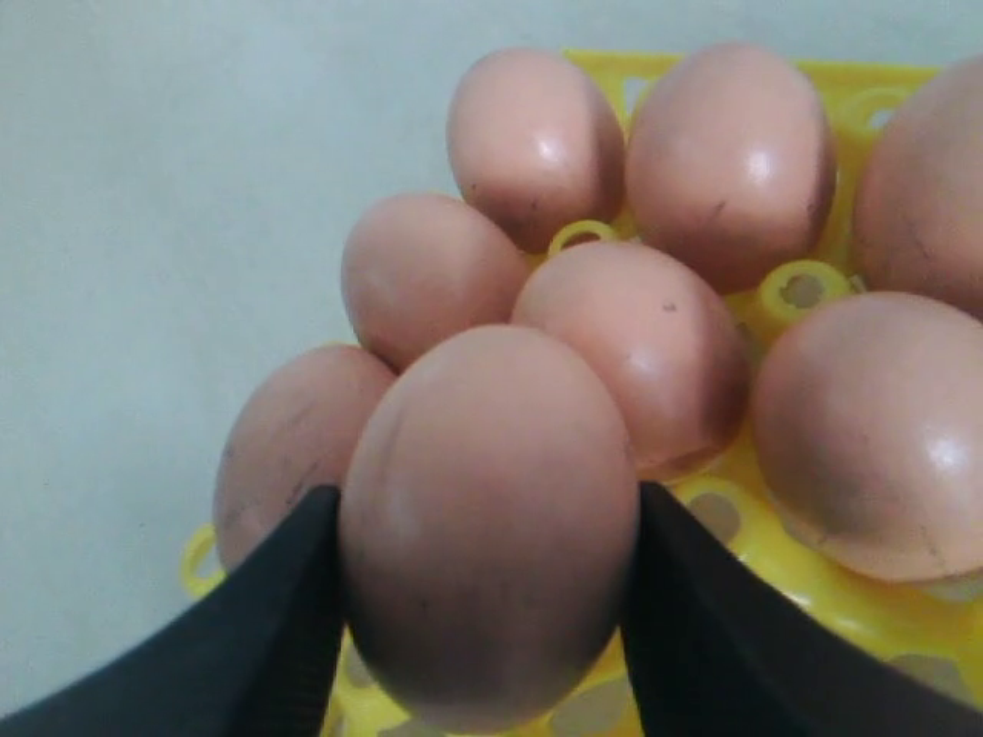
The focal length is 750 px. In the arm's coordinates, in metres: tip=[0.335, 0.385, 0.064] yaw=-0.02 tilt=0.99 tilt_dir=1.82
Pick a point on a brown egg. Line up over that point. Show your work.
Brown egg: at (489, 530)
Where the gripper would land: (485, 536)
Offset right in the image ≈ 0.011 m
Offset up in the image ≈ -0.009 m
Image right, in the arm's axes = (cos(yaw), sin(yaw)) = (cos(-0.02), sin(-0.02)) = (1.000, -0.020)
Image up, in the arm's axes = (-sin(yaw), cos(yaw)) = (0.020, 1.000)
Move = offset right × image right + offset up × image up = 0.011 × (1.000, -0.020) + (-0.009) × (0.020, 1.000) = (0.011, -0.009) m
New position = tip + move = (0.335, 0.385) + (0.011, -0.009) = (0.346, 0.376) m
Distance to move = √(0.011² + (-0.009)²) = 0.014 m
Lined up already (within 0.02 m)? 0.014 < 0.02, so yes
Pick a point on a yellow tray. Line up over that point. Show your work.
Yellow tray: at (799, 286)
Where the gripper would land: (485, 536)
Offset right in the image ≈ 0.057 m
Offset up in the image ≈ 0.049 m
Image right, in the arm's axes = (cos(yaw), sin(yaw)) = (cos(-0.02), sin(-0.02)) = (1.000, -0.020)
Image up, in the arm's axes = (-sin(yaw), cos(yaw)) = (0.020, 1.000)
Move = offset right × image right + offset up × image up = 0.057 × (1.000, -0.020) + 0.049 × (0.020, 1.000) = (0.058, 0.048) m
New position = tip + move = (0.335, 0.385) + (0.058, 0.048) = (0.393, 0.433) m
Distance to move = √(0.058² + 0.048²) = 0.075 m
Lined up already (within 0.02 m)? 0.075 ≥ 0.02, so no
